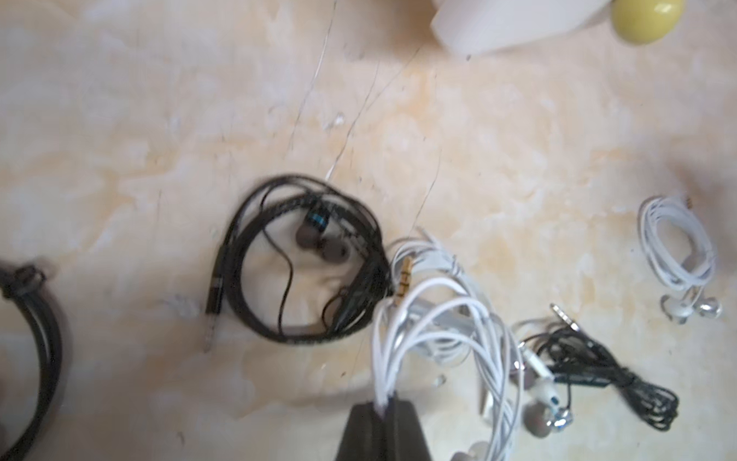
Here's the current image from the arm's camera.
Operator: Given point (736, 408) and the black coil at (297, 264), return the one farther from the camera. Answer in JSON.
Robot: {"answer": "point (736, 408)"}
